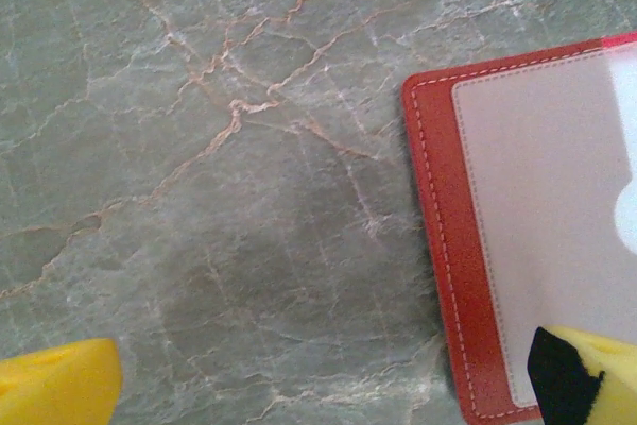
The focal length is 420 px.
distance gripper fingertips→the small red leather card holder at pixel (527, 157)?
=> approx. 0.082 meters
